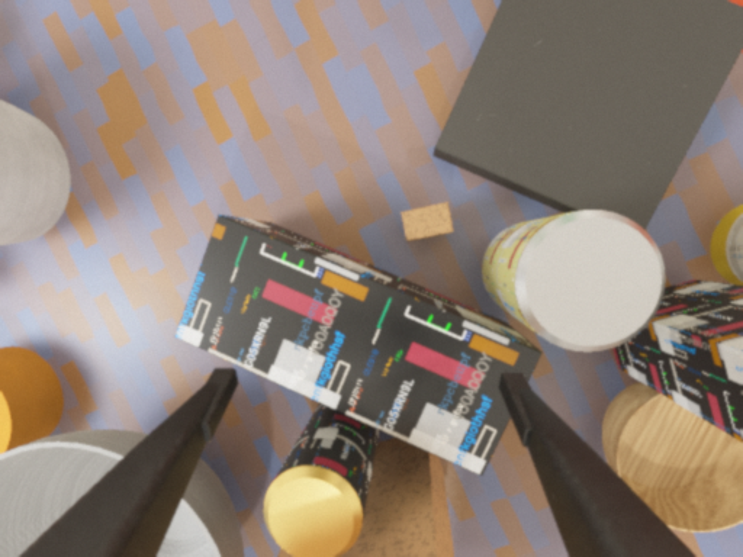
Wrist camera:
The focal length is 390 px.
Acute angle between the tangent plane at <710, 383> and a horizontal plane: 90°
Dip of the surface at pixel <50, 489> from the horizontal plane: 56°
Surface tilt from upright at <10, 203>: 4°
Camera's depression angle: 82°
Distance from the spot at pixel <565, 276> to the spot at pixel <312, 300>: 0.14 m
